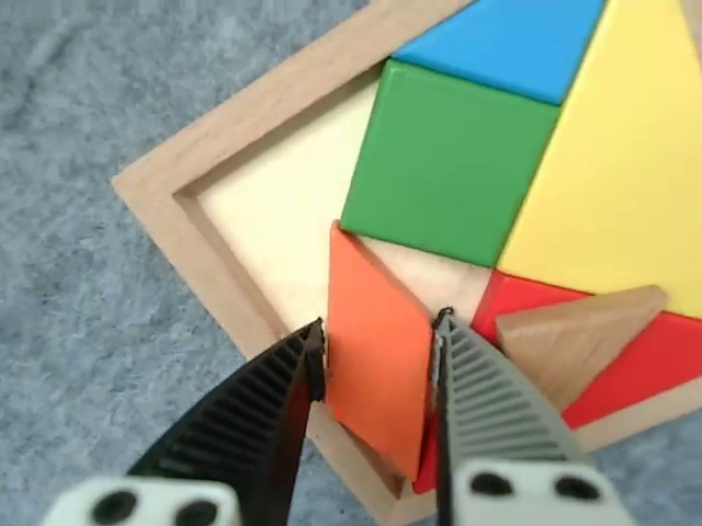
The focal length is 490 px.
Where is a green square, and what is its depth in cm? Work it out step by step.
Location: (455, 163)
Edges: (425, 252), (474, 81)
Span in pixels = √((474 - 425)² + (252 - 81)²) = 178 px
Real span ≈ 3.5 cm
Depth = focal length × real span / span in pixels = 490 × 3.5 / 178 = 9.6 cm
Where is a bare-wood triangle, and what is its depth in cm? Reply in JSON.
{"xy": [576, 335], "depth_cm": 10.7}
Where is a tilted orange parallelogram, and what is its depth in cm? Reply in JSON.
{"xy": [380, 317], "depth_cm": 11.8}
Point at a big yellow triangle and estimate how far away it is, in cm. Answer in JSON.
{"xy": [624, 174], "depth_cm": 10.0}
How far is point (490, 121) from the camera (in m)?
0.10
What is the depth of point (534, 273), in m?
0.11
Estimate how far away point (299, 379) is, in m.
0.11
